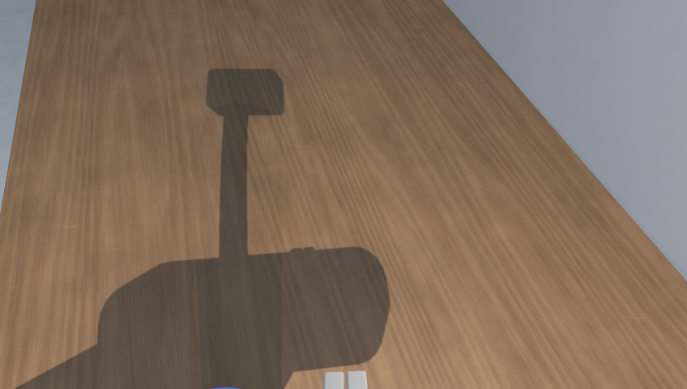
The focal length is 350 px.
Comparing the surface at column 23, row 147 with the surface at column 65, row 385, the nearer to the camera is the surface at column 65, row 385.
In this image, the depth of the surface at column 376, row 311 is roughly 292 millimeters.
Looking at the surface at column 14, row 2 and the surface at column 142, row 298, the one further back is the surface at column 14, row 2.
